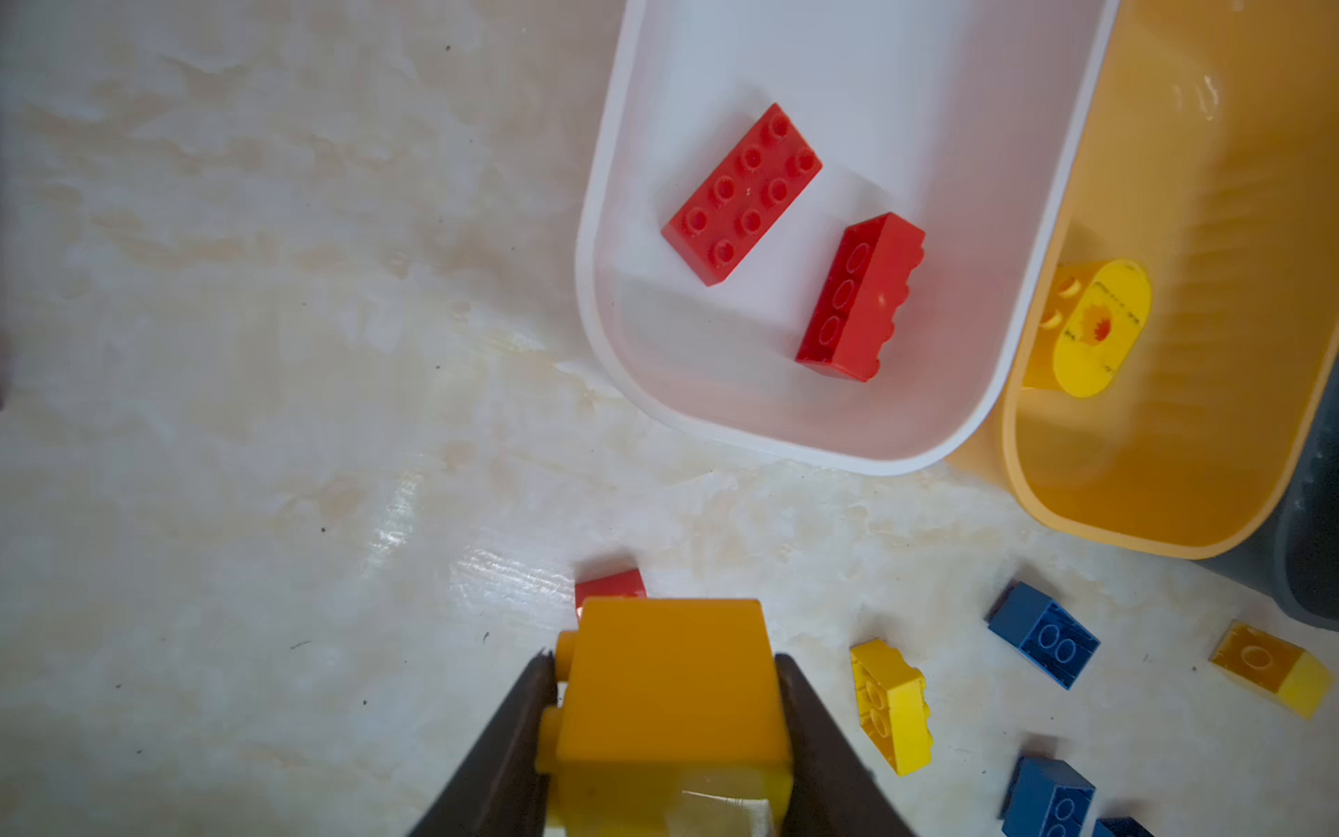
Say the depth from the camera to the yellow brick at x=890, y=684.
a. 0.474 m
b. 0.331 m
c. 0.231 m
c. 0.231 m
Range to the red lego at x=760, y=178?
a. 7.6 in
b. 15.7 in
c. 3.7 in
a. 7.6 in
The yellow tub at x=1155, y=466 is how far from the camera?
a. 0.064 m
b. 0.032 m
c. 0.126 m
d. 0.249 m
d. 0.249 m
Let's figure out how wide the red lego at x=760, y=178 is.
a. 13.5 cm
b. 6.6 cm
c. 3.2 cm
c. 3.2 cm
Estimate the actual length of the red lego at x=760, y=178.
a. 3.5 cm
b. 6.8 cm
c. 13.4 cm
b. 6.8 cm
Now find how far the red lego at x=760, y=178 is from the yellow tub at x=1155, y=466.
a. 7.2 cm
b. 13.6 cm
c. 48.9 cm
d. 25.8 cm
d. 25.8 cm
